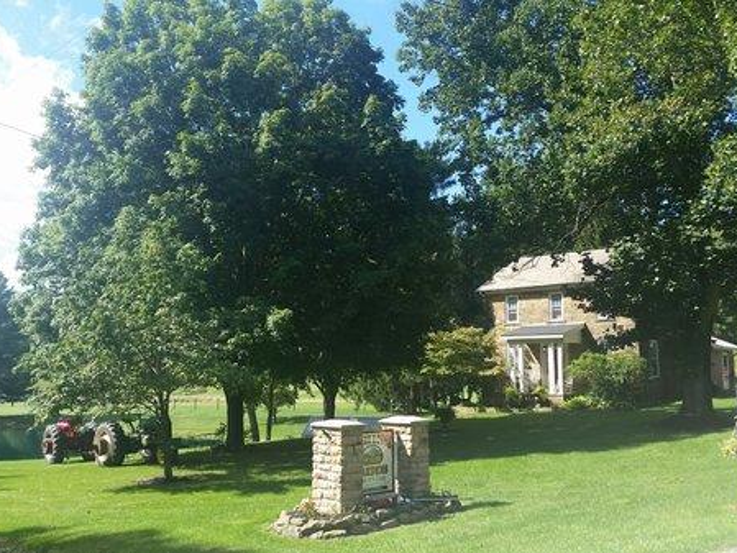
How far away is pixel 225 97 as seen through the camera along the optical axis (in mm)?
25066

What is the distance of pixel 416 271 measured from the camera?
25.8 m

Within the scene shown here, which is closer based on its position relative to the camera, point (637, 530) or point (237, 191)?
point (637, 530)

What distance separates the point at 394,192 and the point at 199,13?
781 cm

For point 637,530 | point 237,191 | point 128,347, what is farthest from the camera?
point 237,191

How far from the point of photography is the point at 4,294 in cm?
6960

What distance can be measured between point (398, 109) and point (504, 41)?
182 inches

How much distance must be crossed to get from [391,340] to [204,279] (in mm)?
6504

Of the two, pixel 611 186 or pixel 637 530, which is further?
pixel 611 186

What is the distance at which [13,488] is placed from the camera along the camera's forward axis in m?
22.0

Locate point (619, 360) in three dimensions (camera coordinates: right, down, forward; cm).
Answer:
(1035, 345, 3631)

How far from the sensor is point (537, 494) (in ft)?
48.7

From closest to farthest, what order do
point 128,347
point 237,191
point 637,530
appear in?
point 637,530
point 128,347
point 237,191

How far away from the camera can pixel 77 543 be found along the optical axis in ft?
45.2

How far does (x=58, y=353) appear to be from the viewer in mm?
20008

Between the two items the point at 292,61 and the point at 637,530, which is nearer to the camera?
the point at 637,530

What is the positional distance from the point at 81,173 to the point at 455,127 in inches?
463

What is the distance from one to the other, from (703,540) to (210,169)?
17162mm

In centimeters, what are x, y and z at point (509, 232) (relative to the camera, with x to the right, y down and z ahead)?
(421, -132, 2631)

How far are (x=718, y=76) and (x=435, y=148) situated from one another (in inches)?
392

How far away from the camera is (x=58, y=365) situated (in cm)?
1999

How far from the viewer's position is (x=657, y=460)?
17.9 m

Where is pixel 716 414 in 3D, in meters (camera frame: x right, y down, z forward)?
(10.46, 4.15, 26.45)
